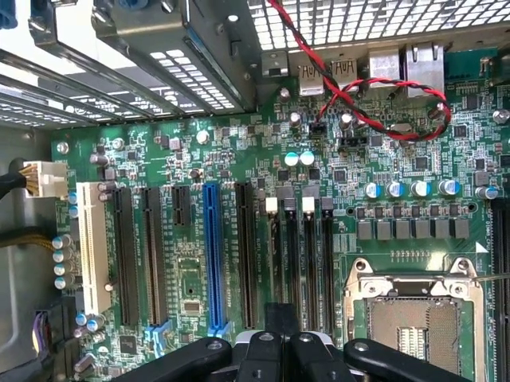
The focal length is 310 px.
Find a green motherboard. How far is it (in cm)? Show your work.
Pixel: (308, 230)
Edge pixels: (106, 215), (491, 215)
Apparent span = 491 - 106 = 385 px
Actual span ≈ 23.6 cm
Depth = focal length · actual span / apparent span = 310 · 23.6 / 385 = 19.0 cm
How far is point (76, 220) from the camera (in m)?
0.212
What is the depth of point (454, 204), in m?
0.177
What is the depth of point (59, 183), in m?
0.207
